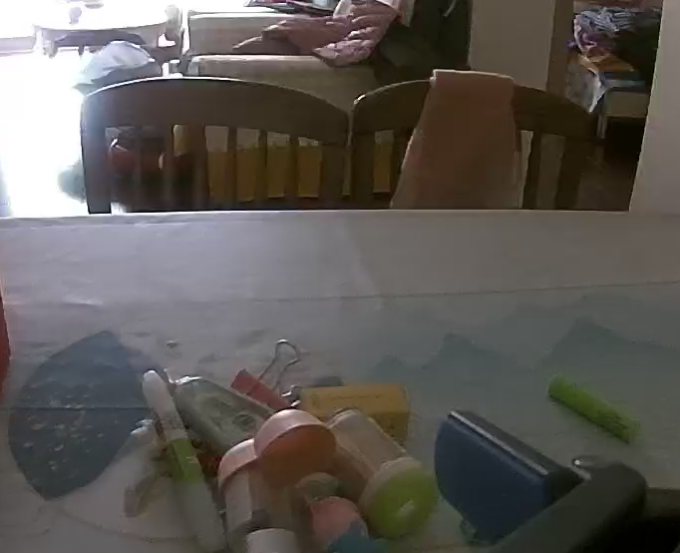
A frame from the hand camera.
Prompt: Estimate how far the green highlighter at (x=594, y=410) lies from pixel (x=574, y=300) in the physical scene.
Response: About 0.18 meters apart.

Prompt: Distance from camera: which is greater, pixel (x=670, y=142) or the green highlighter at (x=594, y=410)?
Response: My answer is pixel (x=670, y=142).

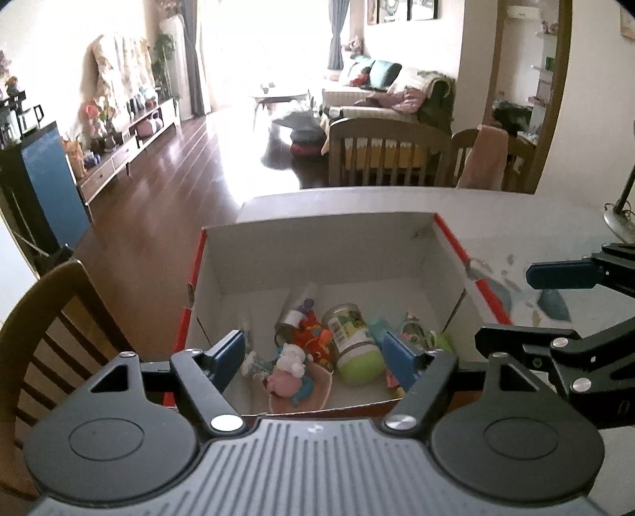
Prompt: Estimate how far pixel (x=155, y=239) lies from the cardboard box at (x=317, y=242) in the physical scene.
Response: About 1.74 meters apart.

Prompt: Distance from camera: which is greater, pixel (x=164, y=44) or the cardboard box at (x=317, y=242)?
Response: My answer is pixel (x=164, y=44).

